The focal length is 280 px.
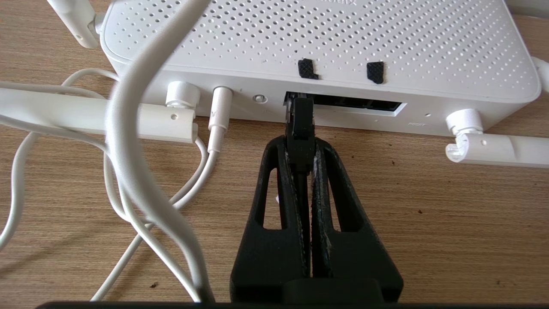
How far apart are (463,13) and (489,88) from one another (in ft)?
0.145

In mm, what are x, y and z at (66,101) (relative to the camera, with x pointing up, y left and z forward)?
(22, 81, 107)

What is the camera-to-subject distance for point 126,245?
4.37 inches

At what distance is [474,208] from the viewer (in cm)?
13.2

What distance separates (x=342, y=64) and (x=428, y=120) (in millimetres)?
54

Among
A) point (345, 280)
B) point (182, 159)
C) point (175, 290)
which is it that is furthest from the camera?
point (182, 159)

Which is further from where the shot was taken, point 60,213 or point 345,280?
point 60,213

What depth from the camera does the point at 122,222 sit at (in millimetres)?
114

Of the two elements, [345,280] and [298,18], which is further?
[298,18]

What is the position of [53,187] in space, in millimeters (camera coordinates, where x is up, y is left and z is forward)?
(-13, 94, 117)

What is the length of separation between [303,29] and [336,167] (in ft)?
0.207

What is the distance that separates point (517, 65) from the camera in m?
0.129

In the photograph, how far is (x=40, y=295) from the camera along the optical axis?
0.102 metres

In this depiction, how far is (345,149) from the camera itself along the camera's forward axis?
5.45 inches

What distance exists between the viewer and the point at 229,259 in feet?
0.373

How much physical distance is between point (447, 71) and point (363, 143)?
0.047 m

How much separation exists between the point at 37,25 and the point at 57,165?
87 mm

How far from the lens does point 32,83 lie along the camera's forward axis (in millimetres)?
137

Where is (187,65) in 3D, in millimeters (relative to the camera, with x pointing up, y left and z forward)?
(36, 35, 110)

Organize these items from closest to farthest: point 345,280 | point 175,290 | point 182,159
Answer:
point 345,280 → point 175,290 → point 182,159

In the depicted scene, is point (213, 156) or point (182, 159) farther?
point (182, 159)

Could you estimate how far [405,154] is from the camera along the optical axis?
14.1cm

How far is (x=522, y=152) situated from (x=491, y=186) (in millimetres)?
24
